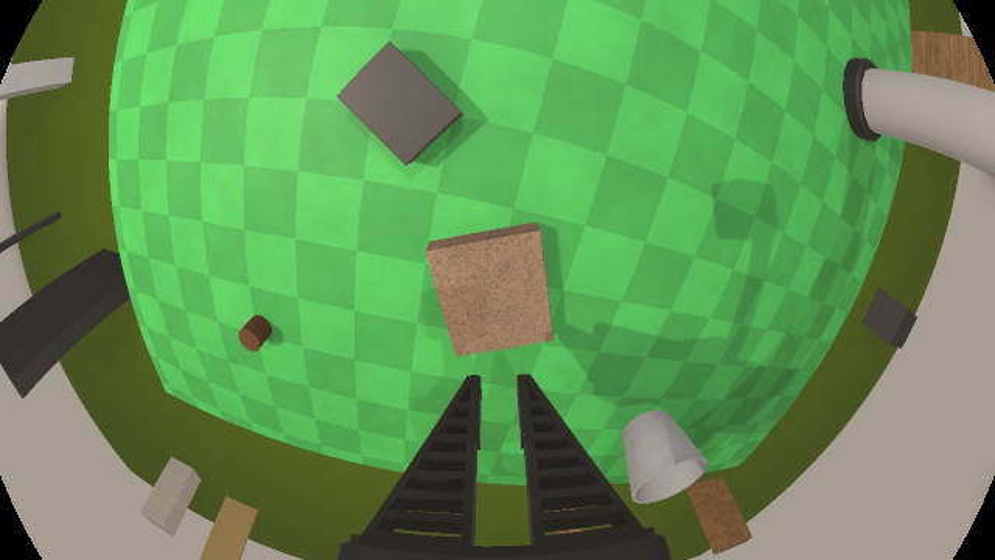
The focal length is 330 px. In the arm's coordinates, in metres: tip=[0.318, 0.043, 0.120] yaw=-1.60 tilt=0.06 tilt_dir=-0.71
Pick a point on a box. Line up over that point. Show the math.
Box: pixel (493, 288)
Going straight down, the gripper lands at: (493, 311)
Offset right in the picture ≈ 0.001 m
Offset up in the picture ≈ 0.017 m
Picture right, in the arm's axes = (cos(yaw), sin(yaw)) = (cos(-1.60), sin(-1.60)) = (-0.029, -1.000)
Picture up, in the arm's axes = (-sin(yaw), cos(yaw)) = (1.000, -0.029)
Move = offset right * picture right + offset up * picture up = 0.001 * (-0.029, -1.000) + 0.017 * (1.000, -0.029) = (0.017, -0.001) m
Target = tip + move = (0.318, 0.043) + (0.017, -0.001) = (0.335, 0.042) m
Distance to move = sqrt(0.017^2 + (-0.001)^2) = 0.017 m
Lined up before the move (within 0.02 m)? 0.017 < 0.02, so yes
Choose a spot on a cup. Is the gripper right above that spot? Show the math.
Cup: pixel (656, 453)
Going straight down, the gripper lands at: (493, 311)
Offset right in the picture ≈ 0.144 m
Offset up in the picture ≈ -0.143 m
Picture right, in the arm's axes = (cos(yaw), sin(yaw)) = (cos(-1.60), sin(-1.60)) = (-0.029, -1.000)
Picture up, in the arm's axes = (-sin(yaw), cos(yaw)) = (1.000, -0.029)
Move = offset right * picture right + offset up * picture up = 0.144 * (-0.029, -1.000) + (-0.143) * (1.000, -0.029) = (-0.147, -0.140) m
Target = tip + move = (0.318, 0.043) + (-0.147, -0.140) = (0.171, -0.097) m
Distance to move = sqrt((-0.147)^2 + (-0.140)^2) = 0.203 m
Lined up (within 0.02 m)? 0.203 >= 0.02, so no
